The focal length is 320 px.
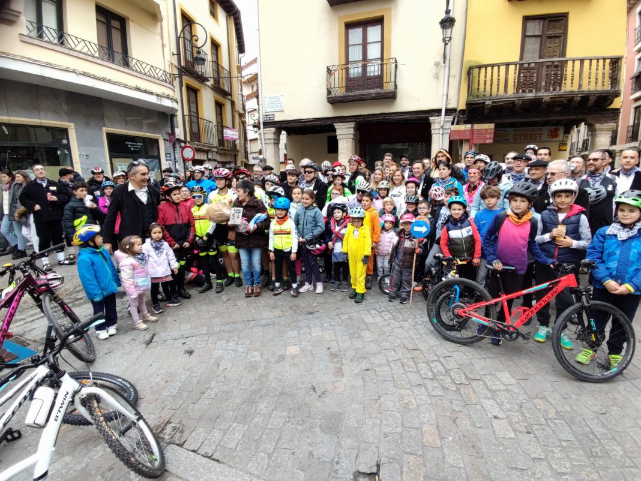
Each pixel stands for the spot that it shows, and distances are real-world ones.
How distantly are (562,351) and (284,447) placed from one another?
2.72m

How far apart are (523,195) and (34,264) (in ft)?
18.1

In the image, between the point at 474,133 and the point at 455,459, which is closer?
the point at 455,459

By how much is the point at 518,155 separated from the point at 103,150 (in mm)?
12720

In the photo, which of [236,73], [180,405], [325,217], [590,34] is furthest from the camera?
[236,73]

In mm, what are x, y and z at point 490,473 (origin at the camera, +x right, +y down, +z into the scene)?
(1160, 1595, 2221)

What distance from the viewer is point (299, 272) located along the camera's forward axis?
5691mm

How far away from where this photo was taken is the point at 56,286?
3.72 metres

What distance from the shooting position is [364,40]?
39.6 feet

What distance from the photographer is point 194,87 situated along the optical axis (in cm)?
1675

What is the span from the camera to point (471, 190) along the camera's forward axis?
5371 millimetres

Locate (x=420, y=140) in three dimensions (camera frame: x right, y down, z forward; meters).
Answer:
(4.32, -4.35, 14.05)

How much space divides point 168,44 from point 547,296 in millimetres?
16260

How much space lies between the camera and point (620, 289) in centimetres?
303

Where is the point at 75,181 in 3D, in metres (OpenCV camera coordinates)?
(-6.01, -1.45, 7.97)

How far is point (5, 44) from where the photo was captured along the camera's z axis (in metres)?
8.10

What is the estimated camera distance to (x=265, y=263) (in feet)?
19.5

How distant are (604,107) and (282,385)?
13531mm

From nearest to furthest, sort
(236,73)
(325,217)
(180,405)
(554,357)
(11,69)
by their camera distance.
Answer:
1. (180,405)
2. (554,357)
3. (325,217)
4. (11,69)
5. (236,73)

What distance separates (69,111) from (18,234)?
494cm

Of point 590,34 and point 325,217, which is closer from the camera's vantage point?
point 325,217

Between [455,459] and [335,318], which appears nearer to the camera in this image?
[455,459]

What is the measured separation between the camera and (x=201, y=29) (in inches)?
677
